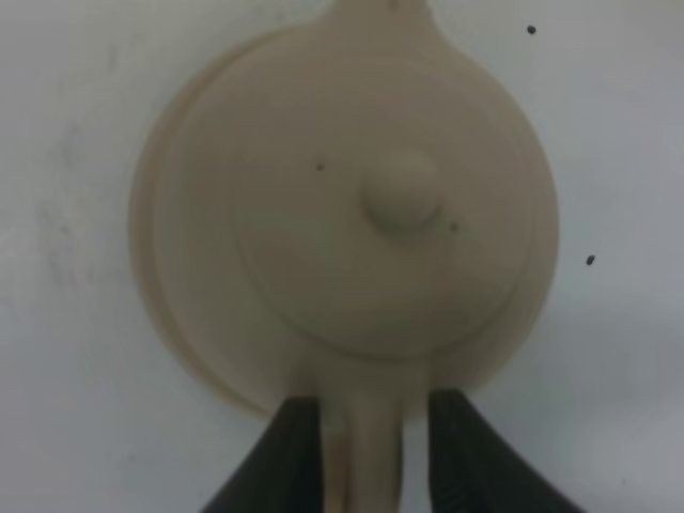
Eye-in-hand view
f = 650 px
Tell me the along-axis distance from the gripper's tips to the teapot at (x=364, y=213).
4.5 cm.

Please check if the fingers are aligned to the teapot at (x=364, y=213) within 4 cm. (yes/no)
Yes.

